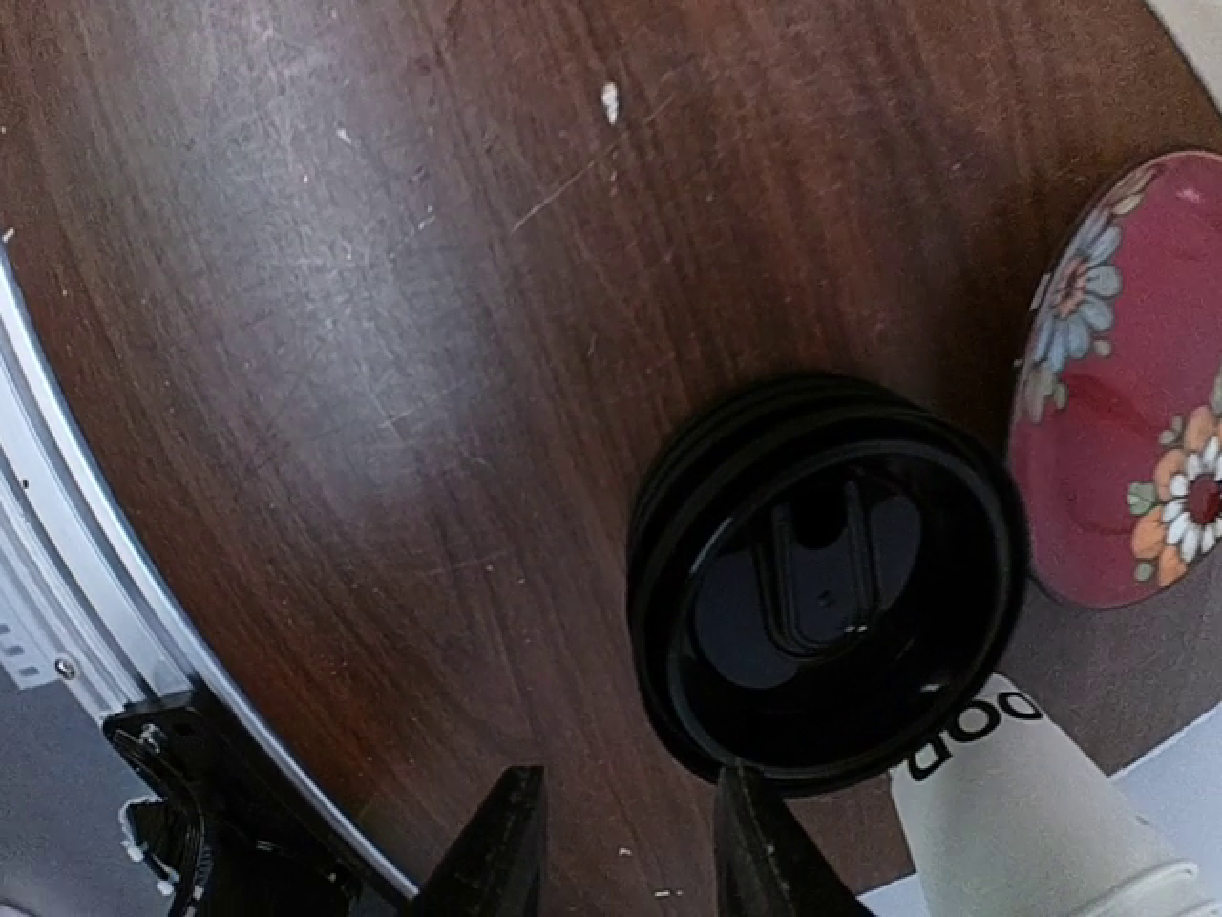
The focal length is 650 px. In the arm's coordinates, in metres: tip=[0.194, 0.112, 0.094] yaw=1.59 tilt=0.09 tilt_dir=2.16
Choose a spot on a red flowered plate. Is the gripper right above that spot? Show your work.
Red flowered plate: pixel (1117, 409)
Spot straight below the gripper: (604, 537)
Gap right in the image ≈ 0.165 m
Gap up in the image ≈ 0.034 m
Image right, in the arm's axes = (cos(yaw), sin(yaw)) = (cos(1.59), sin(1.59)) = (-0.019, 1.000)
Image up, in the arm's axes = (-sin(yaw), cos(yaw)) = (-1.000, -0.019)
Move = gap right * image right + gap up * image up = 0.165 * (-0.019, 1.000) + 0.034 * (-1.000, -0.019) = (-0.037, 0.164) m
Goal = tip + move = (0.194, 0.112) + (-0.037, 0.164) = (0.157, 0.276) m
Distance to move = sqrt((-0.037)^2 + 0.164^2) = 0.168 m
Lined up (within 0.02 m)? 0.168 >= 0.02, so no
